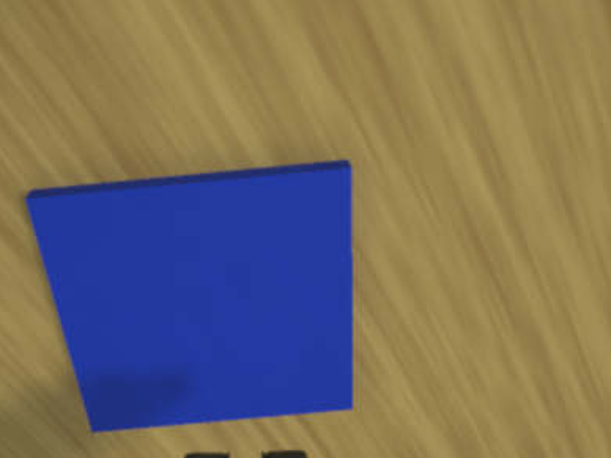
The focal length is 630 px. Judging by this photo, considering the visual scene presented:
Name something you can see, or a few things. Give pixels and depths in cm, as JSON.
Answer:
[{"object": "tile", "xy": [203, 293], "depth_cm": 17.5}]

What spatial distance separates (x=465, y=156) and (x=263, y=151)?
2.09 inches

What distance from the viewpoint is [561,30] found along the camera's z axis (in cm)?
15.8

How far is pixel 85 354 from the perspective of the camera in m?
0.18

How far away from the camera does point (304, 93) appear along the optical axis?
157 mm

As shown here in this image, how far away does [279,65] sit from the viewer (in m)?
0.15

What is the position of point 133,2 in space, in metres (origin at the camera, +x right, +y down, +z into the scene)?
(-0.040, -0.052, 0.141)

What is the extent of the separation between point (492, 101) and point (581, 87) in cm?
2.2

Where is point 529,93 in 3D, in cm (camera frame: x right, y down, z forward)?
(5.6, -3.4, 16.5)

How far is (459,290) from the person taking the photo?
192 millimetres

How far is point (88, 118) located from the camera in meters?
0.15

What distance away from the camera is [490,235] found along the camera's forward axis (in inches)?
7.25

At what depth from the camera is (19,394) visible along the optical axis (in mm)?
191
